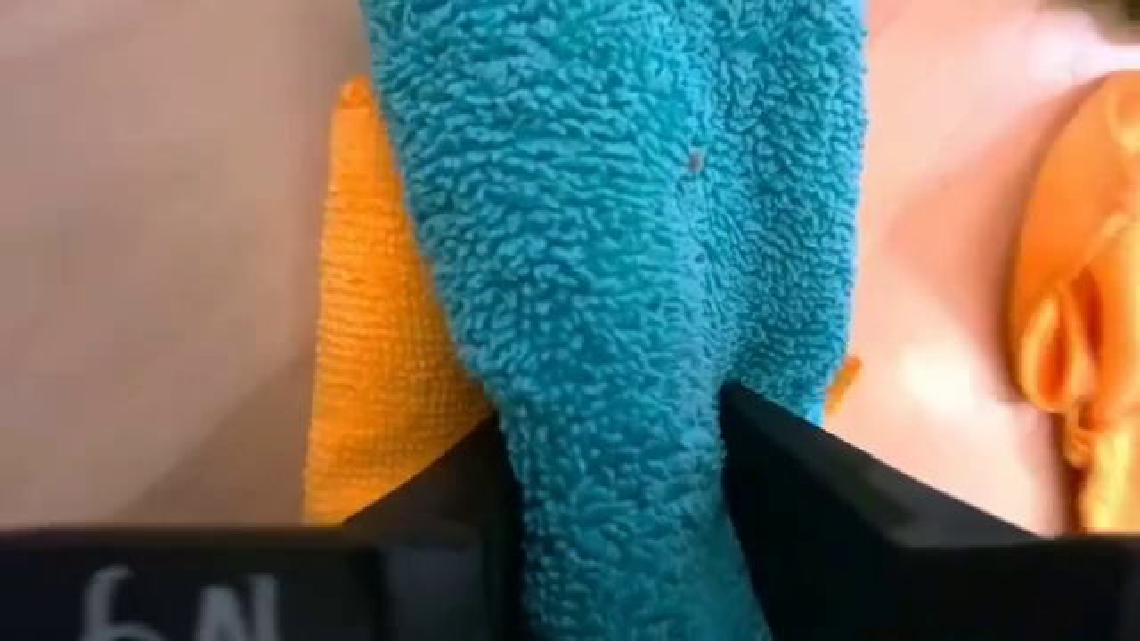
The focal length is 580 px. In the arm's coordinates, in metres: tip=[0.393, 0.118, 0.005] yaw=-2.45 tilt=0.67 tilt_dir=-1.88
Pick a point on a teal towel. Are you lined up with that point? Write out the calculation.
Teal towel: at (613, 385)
Where the gripper would land if lowered straight down: (585, 412)
Gap right in the picture ≈ -0.022 m (as if seen from straight overhead; perspective puts the point's pixel right of the landing spot)
Gap up in the picture ≈ 0.011 m
Picture right, in the arm's axes = (cos(yaw), sin(yaw)) = (cos(-2.45), sin(-2.45)) = (-0.770, -0.638)
Picture up, in the arm's axes = (-sin(yaw), cos(yaw)) = (0.638, -0.770)
Move = gap right * picture right + gap up * picture up = -0.022 * (-0.770, -0.638) + 0.011 * (0.638, -0.770) = (0.024, 0.006) m
Goal = tip + move = (0.393, 0.118) + (0.024, 0.006) = (0.417, 0.124) m
Distance to move = sqrt(0.024^2 + 0.006^2) = 0.025 m
Lined up (within 0.02 m)? 0.025 >= 0.02, so no
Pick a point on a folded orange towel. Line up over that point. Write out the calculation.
Folded orange towel: at (385, 357)
Where the gripper would land if lowered straight down: (585, 412)
Gap right in the picture ≈ -0.044 m
Gap up in the picture ≈ 0.014 m
Picture right, in the arm's axes = (cos(yaw), sin(yaw)) = (cos(-2.45), sin(-2.45)) = (-0.770, -0.638)
Picture up, in the arm's axes = (-sin(yaw), cos(yaw)) = (0.638, -0.770)
Move = gap right * picture right + gap up * picture up = -0.044 * (-0.770, -0.638) + 0.014 * (0.638, -0.770) = (0.043, 0.017) m
Goal = tip + move = (0.393, 0.118) + (0.043, 0.017) = (0.436, 0.135) m
Distance to move = sqrt(0.043^2 + 0.017^2) = 0.046 m
Lined up before moving (within 0.02 m)? 0.046 >= 0.02, so no
